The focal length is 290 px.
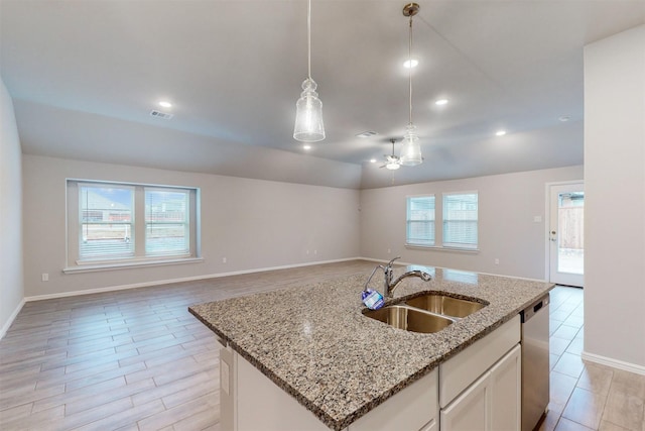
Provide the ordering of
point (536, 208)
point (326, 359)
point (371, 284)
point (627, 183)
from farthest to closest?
point (536, 208)
point (627, 183)
point (371, 284)
point (326, 359)

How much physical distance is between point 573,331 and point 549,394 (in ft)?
5.78

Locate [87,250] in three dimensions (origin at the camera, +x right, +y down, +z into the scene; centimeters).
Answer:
(-440, 66, 540)

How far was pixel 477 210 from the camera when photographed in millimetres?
6930

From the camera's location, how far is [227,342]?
1284 millimetres

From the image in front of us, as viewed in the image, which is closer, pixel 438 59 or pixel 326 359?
pixel 326 359

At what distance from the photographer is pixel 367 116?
168 inches

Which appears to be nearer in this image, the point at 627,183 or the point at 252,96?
the point at 627,183

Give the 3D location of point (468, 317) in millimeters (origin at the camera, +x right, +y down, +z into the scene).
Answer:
(694, 485, 1375)

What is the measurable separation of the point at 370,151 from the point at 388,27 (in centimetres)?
429

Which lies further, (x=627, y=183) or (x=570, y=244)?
(x=570, y=244)

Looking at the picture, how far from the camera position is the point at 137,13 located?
2.13m

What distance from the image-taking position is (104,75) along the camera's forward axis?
304cm

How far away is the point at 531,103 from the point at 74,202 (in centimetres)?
756

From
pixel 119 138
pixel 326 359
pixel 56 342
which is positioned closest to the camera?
pixel 326 359

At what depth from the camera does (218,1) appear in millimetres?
2029

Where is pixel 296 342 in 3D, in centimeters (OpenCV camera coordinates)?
(-10, 49, 112)

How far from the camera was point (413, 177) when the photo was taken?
7816 millimetres

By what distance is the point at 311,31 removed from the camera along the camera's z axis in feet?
7.69

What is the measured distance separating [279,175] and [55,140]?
4.24 m

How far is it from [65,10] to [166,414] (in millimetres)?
2981

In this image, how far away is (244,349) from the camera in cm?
107

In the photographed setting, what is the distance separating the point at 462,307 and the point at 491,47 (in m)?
2.30
